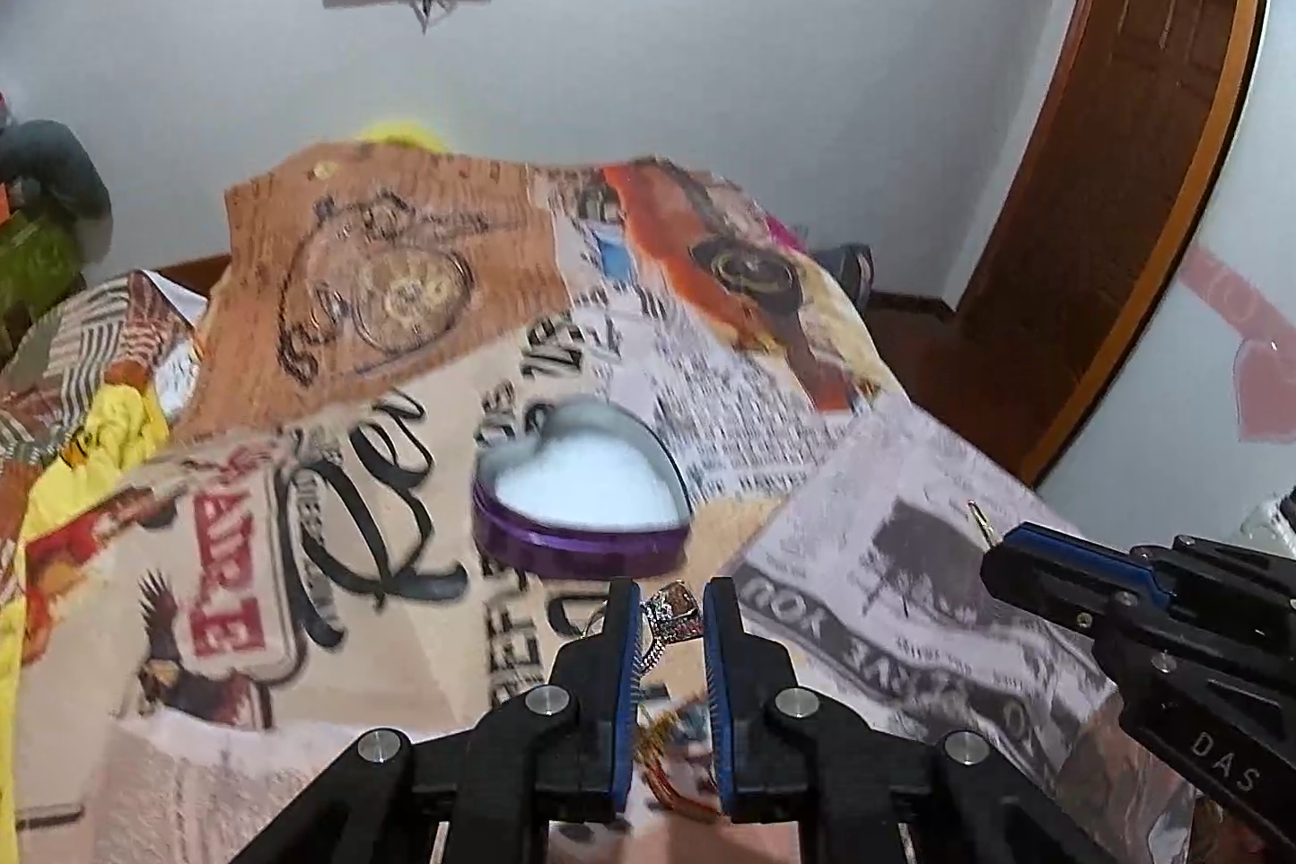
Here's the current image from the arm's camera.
(1) Quick check: width of the heart-shaped purple tin at (551, 549)? Give it in cm. Digits only.
Solution: 9.9
